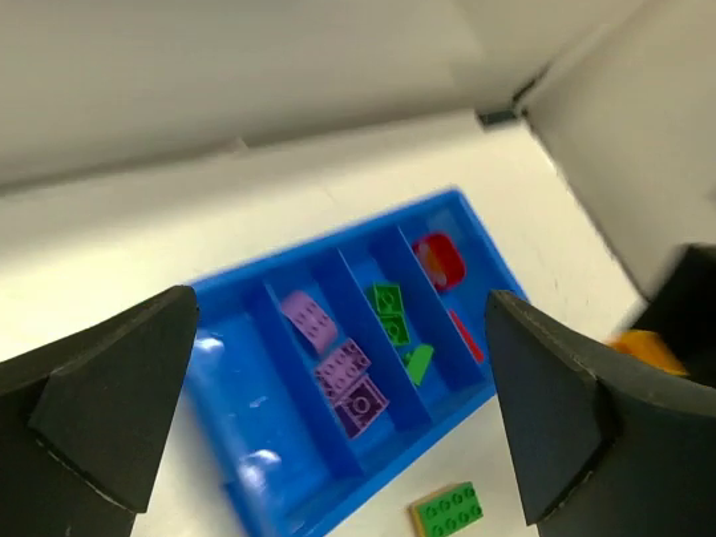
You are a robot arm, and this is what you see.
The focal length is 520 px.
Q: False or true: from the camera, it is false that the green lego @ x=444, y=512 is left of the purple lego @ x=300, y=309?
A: True
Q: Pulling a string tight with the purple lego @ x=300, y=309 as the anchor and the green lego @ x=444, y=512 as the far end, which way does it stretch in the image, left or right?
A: Right
